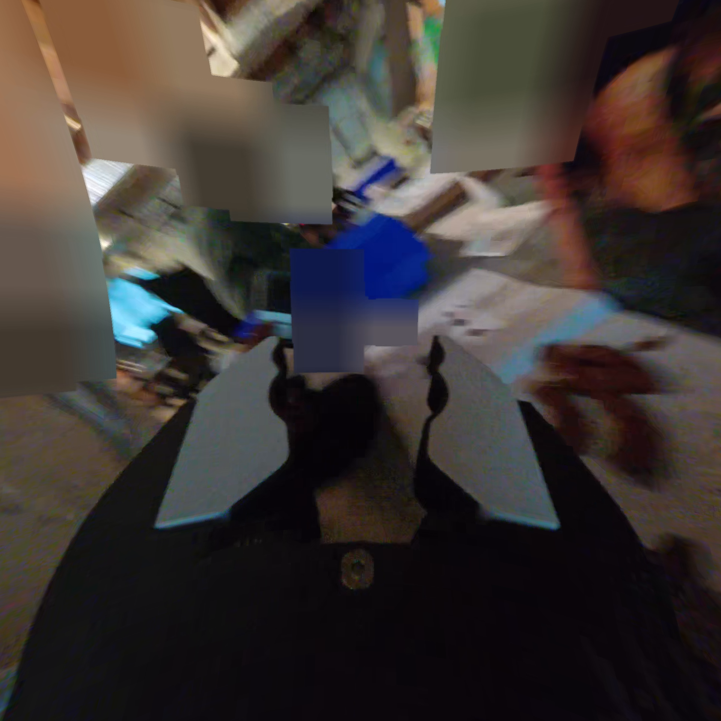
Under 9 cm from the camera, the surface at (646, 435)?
No
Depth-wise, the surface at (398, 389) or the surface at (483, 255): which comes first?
The surface at (398, 389)
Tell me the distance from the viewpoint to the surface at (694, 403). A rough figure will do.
15 cm
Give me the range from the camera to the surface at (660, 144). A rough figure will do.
13 cm
